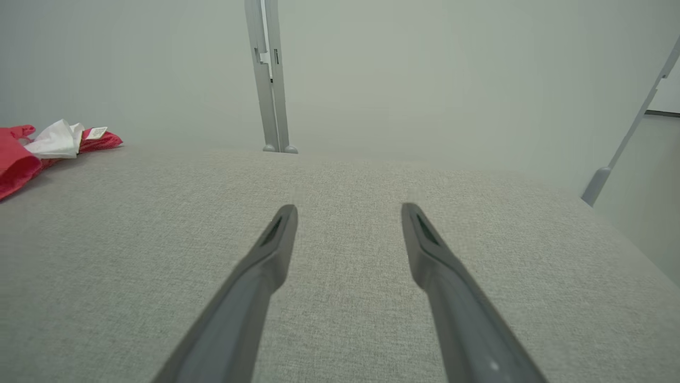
<question>Give a pixel on a slanted grey strut, and its distance along the optical axis in meters. (Use "skip" if it's out of view.)</question>
<answer>(621,144), 0.700 m</answer>
